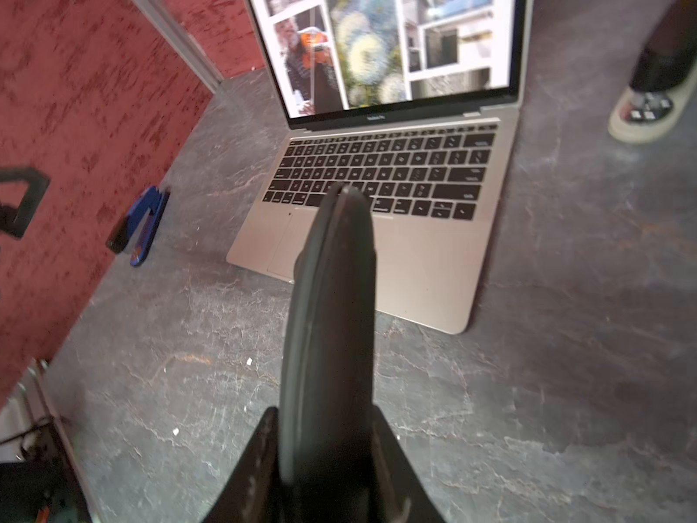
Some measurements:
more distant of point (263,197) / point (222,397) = point (263,197)
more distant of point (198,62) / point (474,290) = point (198,62)
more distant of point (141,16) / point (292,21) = point (141,16)
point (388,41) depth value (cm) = 30.9
